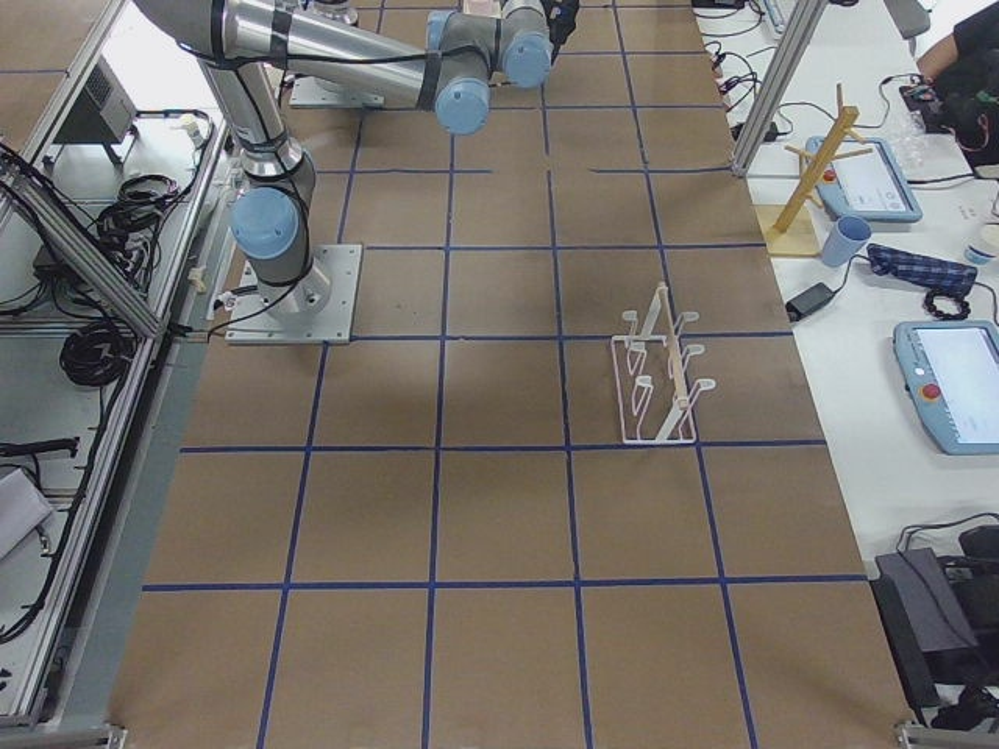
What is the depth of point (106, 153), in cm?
238.0
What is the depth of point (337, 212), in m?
1.351
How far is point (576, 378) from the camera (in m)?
1.131
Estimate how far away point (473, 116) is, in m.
0.812
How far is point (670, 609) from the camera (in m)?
0.924
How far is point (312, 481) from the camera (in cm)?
103.3
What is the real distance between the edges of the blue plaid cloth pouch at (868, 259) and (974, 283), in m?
0.232
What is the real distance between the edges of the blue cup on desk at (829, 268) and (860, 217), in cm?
12.5
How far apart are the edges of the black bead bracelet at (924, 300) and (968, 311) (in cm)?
9.1
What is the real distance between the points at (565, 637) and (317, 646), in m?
0.389
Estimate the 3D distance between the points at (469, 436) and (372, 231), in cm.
55.2
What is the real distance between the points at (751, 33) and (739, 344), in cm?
126.1
